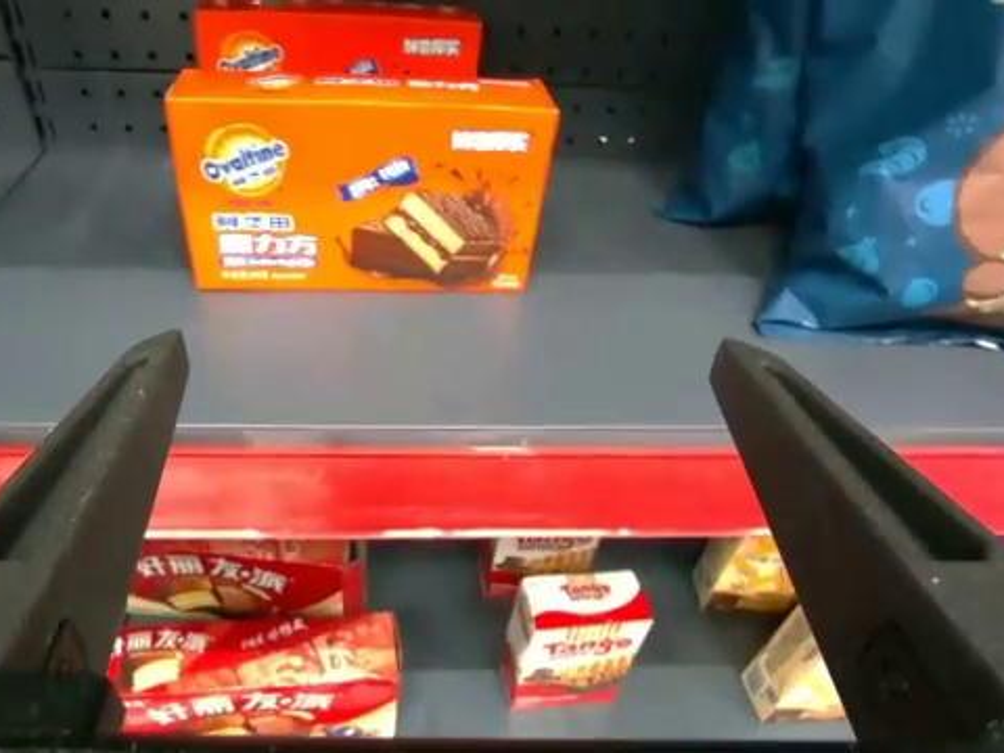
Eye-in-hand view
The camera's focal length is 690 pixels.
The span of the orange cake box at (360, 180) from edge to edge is 10.1 centimetres.
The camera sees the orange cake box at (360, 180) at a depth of 31.7 centimetres.
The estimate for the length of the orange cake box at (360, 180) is 16.8 centimetres.
